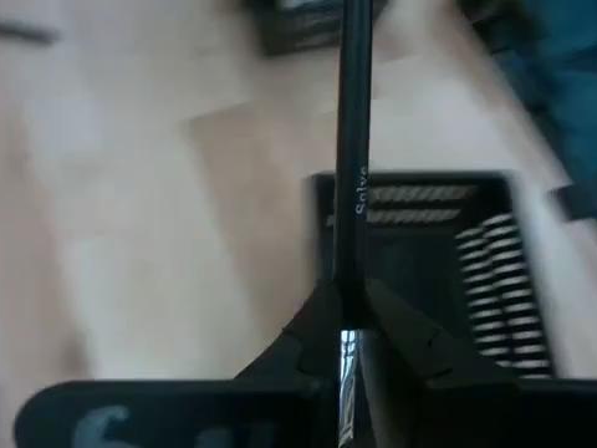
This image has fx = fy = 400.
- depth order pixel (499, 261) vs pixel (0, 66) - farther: pixel (0, 66)
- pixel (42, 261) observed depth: 0.23 m
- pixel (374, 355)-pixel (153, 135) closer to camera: pixel (374, 355)
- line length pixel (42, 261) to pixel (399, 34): 0.29 m
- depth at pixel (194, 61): 0.28 m
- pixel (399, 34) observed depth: 0.31 m
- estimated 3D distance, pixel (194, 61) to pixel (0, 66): 0.12 m
